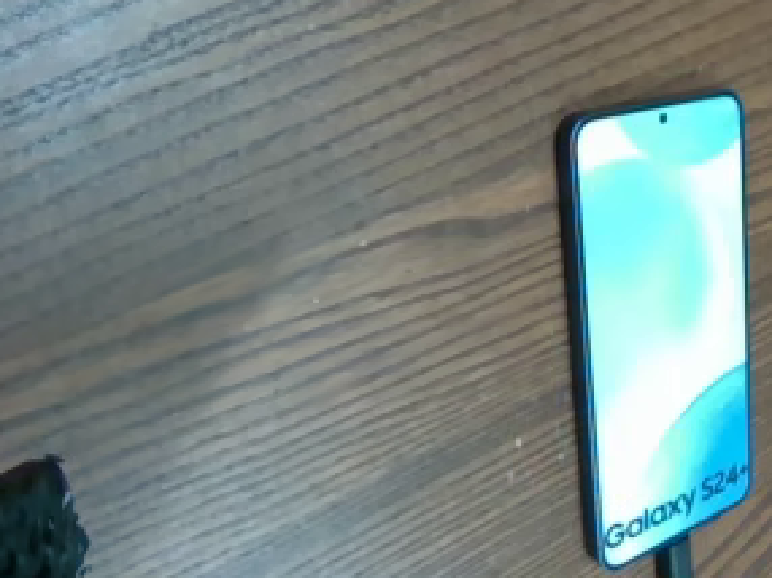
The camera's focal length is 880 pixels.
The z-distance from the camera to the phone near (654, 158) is 28.3 cm.
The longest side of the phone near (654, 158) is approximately 15.5 cm.
